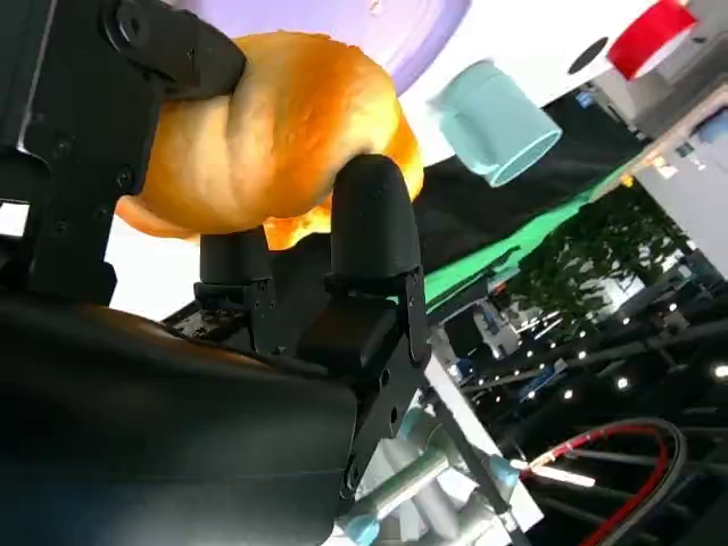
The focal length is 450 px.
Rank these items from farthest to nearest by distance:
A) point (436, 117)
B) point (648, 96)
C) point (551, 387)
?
point (551, 387) → point (648, 96) → point (436, 117)

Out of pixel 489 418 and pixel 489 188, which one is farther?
pixel 489 418

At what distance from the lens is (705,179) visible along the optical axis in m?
2.073

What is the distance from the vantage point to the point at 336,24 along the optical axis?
0.845ft

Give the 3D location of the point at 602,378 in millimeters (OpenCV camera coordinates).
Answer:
(2492, 1060, 4639)

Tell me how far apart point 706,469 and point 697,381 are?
97.0cm

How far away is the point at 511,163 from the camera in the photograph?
411 mm

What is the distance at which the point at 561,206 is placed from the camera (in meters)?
0.938

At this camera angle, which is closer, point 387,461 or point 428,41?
point 428,41

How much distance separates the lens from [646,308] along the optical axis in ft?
13.672

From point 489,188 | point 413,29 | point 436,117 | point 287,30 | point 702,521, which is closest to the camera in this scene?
point 287,30

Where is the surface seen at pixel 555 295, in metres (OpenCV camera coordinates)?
(1.749, 0.164, 4.067)

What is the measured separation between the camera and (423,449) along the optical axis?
1325 mm

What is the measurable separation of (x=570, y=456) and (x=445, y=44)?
209.91 inches

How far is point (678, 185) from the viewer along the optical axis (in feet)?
7.259

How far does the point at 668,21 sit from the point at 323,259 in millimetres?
610

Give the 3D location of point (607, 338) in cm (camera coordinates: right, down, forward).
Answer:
(246.5, 62.0, 448.3)

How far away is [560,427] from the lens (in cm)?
488.8

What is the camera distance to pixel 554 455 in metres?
4.811

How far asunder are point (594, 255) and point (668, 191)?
166.5cm

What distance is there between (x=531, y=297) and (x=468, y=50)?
407.4 centimetres

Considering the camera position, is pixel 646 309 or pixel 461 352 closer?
pixel 461 352

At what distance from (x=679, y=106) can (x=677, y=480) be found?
2837 mm
